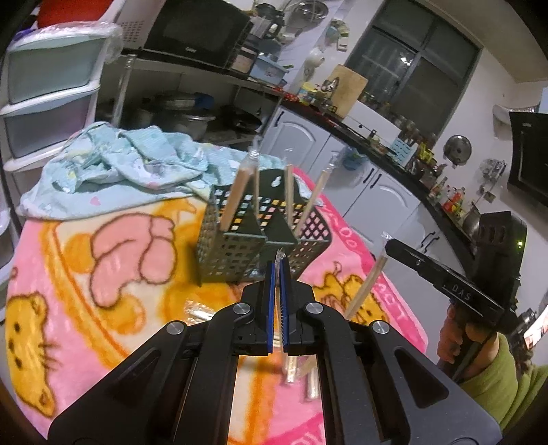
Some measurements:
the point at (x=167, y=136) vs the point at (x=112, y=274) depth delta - 23.7 centimetres.
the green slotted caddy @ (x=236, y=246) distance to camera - 24.4 centimetres.
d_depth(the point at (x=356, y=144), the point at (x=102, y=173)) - 101.3 centimetres.
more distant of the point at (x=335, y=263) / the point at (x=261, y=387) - The point at (x=335, y=263).
